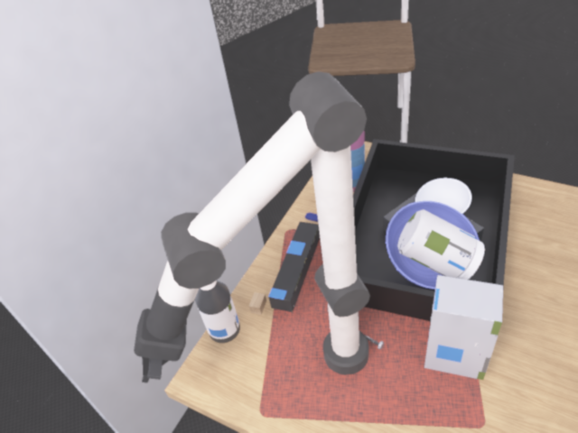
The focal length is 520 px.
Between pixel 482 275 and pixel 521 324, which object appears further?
pixel 482 275

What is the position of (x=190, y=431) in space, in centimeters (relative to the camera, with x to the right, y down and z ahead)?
(-30.9, 67.4, 163.2)

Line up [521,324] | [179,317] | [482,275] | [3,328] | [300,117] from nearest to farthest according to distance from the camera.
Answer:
1. [300,117]
2. [179,317]
3. [521,324]
4. [482,275]
5. [3,328]

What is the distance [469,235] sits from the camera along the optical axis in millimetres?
884

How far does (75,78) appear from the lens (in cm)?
96.2

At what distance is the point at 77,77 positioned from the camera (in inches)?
37.99

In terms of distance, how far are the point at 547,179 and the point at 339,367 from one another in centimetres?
175.0

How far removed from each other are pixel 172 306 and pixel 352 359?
0.37 meters

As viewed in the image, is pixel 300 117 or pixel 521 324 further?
pixel 521 324

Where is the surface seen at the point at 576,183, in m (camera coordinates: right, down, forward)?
(1.204, -0.138, 2.184)

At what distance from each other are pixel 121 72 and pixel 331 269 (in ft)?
2.12

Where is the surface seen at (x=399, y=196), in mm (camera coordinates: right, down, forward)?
(244, -45, 1152)

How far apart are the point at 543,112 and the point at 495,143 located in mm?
351

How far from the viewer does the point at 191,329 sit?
62.04 inches

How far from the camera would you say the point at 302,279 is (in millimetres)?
1004

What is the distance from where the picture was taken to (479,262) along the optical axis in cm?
86.9

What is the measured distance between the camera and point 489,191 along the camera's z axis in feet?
3.71

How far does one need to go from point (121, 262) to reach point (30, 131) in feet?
1.32

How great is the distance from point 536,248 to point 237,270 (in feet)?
3.24

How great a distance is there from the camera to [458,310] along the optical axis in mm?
742

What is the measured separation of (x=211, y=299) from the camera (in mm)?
865

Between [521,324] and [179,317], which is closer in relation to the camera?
[179,317]

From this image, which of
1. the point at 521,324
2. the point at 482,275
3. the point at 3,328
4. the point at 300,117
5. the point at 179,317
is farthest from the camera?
the point at 3,328
